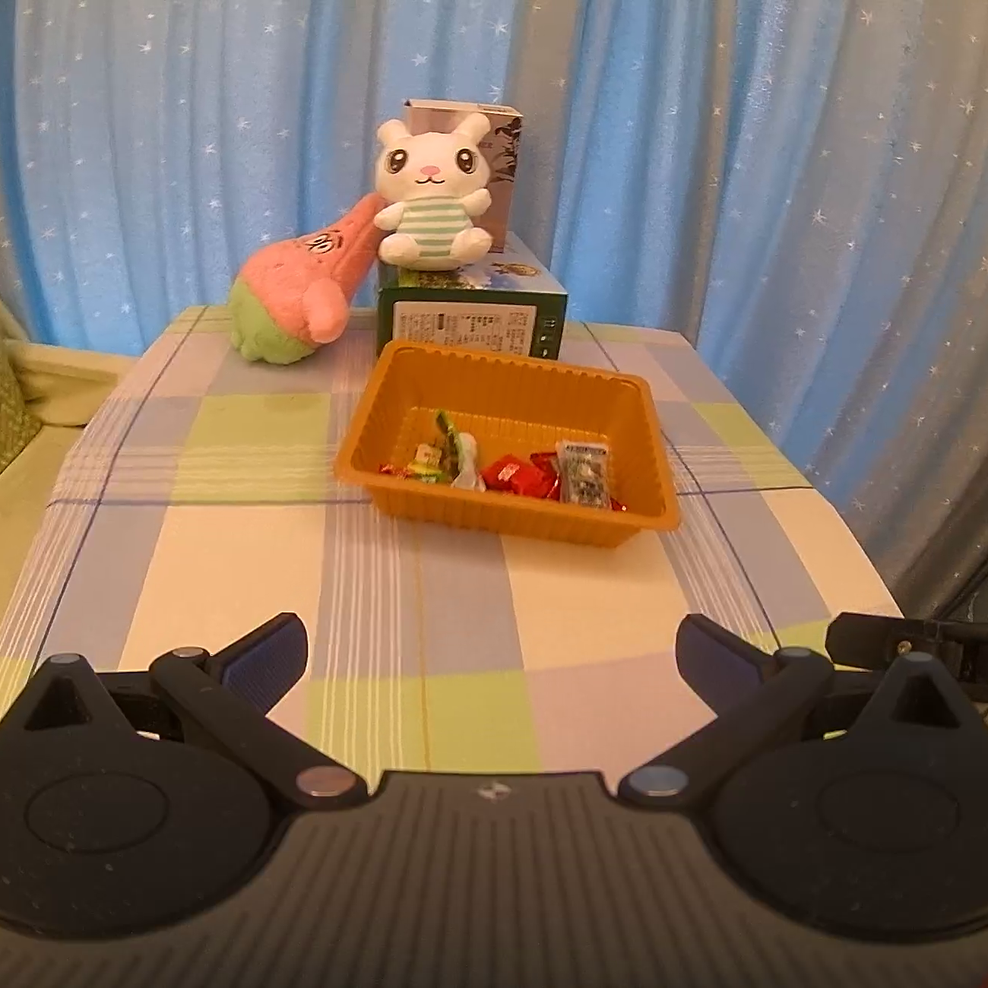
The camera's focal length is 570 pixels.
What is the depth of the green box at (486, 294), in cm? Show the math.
Real size ≈ 20.2 cm
Edge pixels: (378, 291), (567, 297)
Apparent size = √((567 − 378)² + (297 − 291)²) = 189 px
Depth = focal length × real size ÷ apparent size = 570 × 20.2 ÷ 189 = 60.9 cm
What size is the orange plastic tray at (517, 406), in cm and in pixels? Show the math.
Real size ≈ 27.4 cm
Edge pixels: (351, 422), (668, 466)
Apparent size = √((668 − 351)² + (466 − 422)²) = 320 px
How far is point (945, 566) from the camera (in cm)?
109.3
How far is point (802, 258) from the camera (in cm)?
80.8
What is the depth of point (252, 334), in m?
0.608
